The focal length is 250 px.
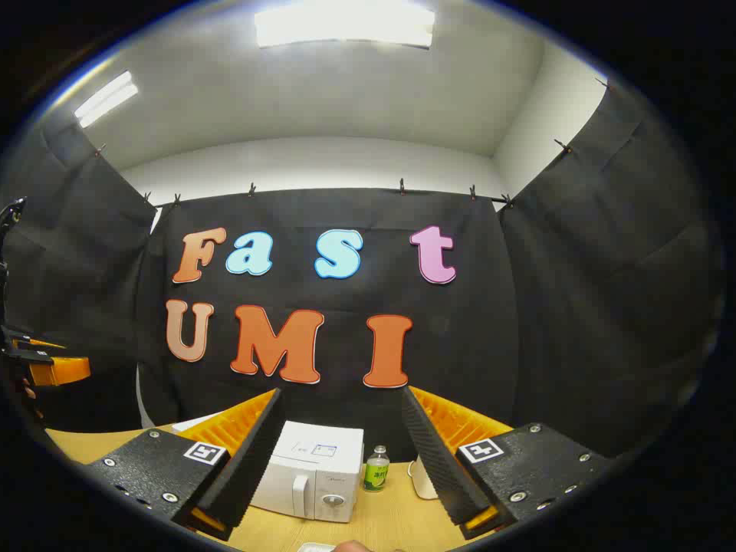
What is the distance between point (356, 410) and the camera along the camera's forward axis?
69.1 cm

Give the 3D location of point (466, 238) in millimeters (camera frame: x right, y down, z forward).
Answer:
(412, -175, 949)

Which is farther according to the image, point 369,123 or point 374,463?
point 369,123

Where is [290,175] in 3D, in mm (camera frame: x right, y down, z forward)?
(-623, -966, 1817)

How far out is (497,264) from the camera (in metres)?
0.899

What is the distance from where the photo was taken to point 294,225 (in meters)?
0.955

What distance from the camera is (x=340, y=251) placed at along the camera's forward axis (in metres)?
0.900

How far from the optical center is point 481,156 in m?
2.105

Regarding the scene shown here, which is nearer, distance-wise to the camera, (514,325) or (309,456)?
(309,456)

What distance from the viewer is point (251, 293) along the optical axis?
825 millimetres

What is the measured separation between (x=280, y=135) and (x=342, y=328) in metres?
2.305

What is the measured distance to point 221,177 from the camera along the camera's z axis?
177.7 cm

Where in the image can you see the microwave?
[310,471]

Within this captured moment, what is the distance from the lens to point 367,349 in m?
0.766

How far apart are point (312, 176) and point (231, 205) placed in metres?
0.992

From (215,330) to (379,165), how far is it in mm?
1874

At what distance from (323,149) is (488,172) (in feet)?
5.282

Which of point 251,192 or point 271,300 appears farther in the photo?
point 251,192
